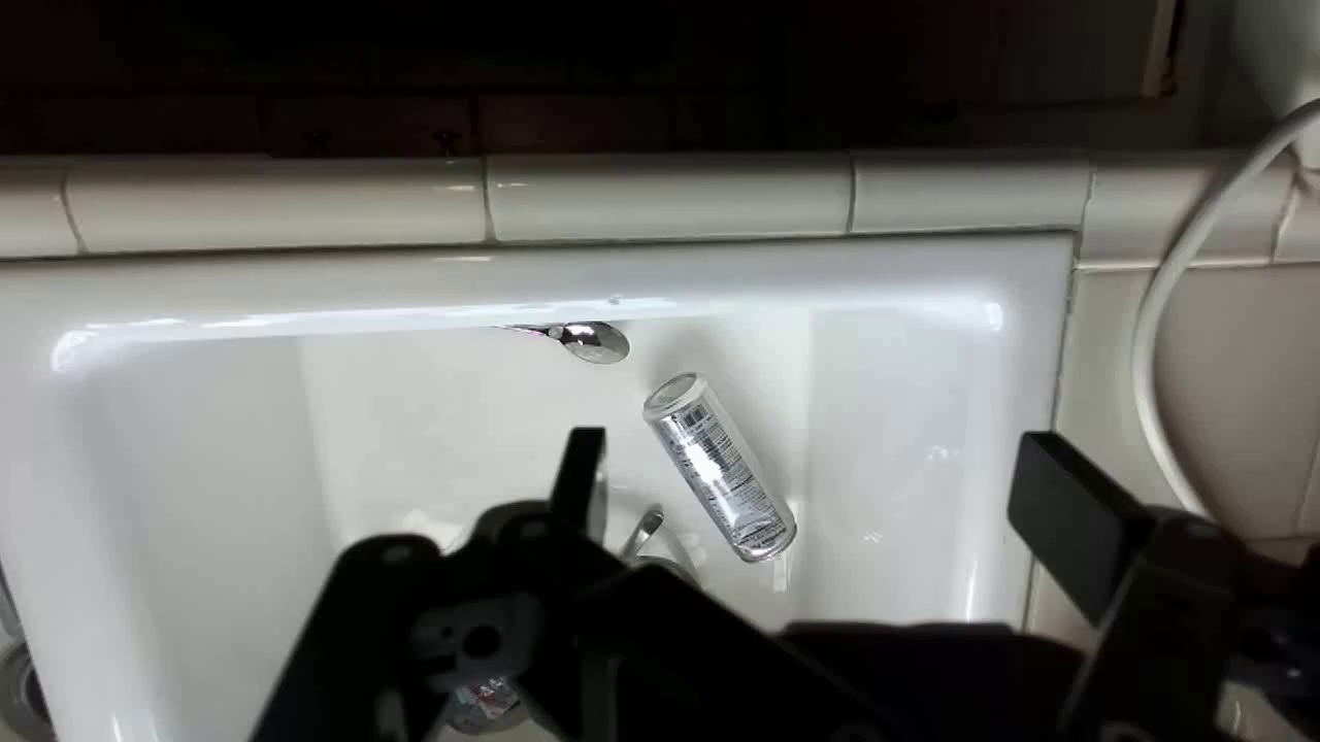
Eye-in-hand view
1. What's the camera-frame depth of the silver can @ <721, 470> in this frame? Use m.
The depth is 0.529 metres.
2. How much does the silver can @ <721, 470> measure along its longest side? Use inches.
Roughly 6.2 inches.
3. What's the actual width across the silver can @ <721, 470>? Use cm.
5.1 centimetres or so.
